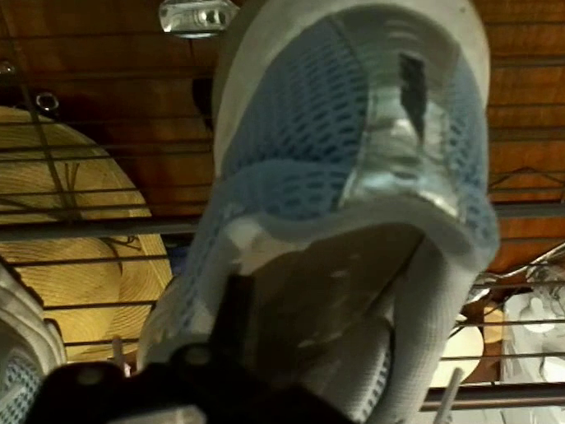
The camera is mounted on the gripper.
Prompt: From the viewpoint of this shot, is the shoe at pixel 340,173 under 5.6 centimetres away?
Response: No.

Prompt: Is point 107,176 less than 43 centimetres away from where the picture was taken?
Response: No.

Prompt: Length of the straight line joining point 306,335 and the shoe at pixel 340,173? [cm] No need to be exact. Say it as you would aloud.
Response: Eight centimetres.

Prompt: How much distance separates the camera from point 306,335? [cm] No need to be exact. Say it as you would aloud.
Response: Nineteen centimetres.

Prompt: Let me know the depth of point 135,53. [cm] No need to be exact. Say it as you would aloud.
Response: Fifty-four centimetres.

